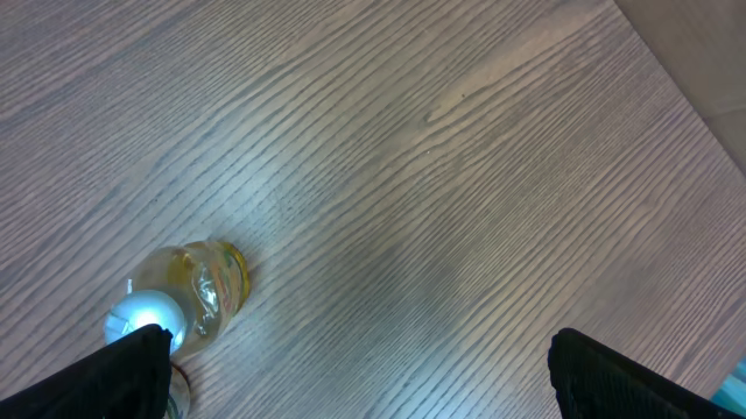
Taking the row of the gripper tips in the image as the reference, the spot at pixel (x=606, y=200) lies above it.
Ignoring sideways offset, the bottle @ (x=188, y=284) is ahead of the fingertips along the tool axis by 3 in.
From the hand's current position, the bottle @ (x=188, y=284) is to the left.
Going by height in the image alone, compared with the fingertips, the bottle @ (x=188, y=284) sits higher.
